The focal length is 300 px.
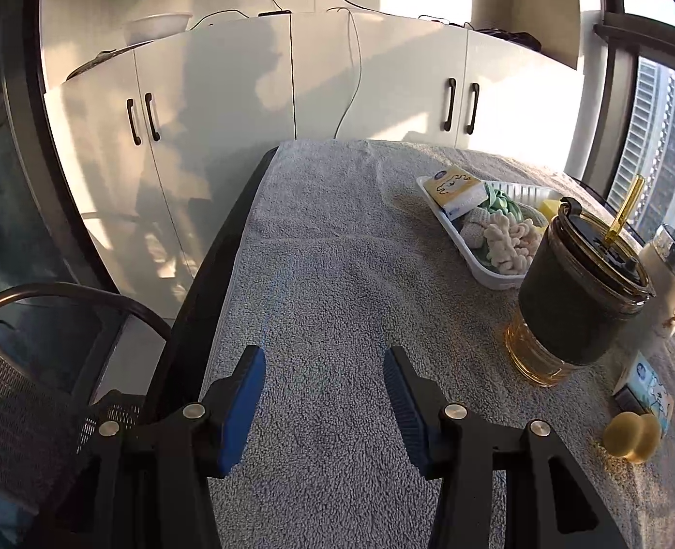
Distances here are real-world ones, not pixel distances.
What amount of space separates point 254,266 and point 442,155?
0.438 m

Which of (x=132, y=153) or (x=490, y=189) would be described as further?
(x=132, y=153)

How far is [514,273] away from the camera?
0.775ft

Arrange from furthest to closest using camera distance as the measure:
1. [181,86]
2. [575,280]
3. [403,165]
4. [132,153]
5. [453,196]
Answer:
[132,153] → [181,86] → [403,165] → [453,196] → [575,280]

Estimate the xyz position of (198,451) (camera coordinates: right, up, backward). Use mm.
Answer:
(-35, -46, -61)

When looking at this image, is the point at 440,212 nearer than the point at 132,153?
Yes

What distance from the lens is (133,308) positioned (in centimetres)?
39.3

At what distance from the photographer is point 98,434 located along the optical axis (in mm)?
54

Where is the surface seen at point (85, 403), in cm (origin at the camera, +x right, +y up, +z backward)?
(-91.6, -47.2, -72.3)

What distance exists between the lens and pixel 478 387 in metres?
0.178

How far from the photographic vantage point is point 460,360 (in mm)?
196

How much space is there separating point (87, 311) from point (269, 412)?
1.108m

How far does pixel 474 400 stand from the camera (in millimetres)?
171

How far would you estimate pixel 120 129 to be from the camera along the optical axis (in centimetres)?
56.0

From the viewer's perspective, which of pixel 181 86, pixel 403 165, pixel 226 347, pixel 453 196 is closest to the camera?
pixel 226 347

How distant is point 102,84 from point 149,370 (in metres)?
0.970

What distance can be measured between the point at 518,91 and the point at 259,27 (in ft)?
2.013

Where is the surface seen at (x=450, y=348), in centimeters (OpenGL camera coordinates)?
(8.4, -5.4, -20.4)

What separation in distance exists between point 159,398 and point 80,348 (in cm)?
101.6

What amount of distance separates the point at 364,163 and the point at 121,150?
659mm

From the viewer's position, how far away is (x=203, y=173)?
26.75 inches

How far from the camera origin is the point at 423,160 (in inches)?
19.23

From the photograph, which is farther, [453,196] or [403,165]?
[403,165]
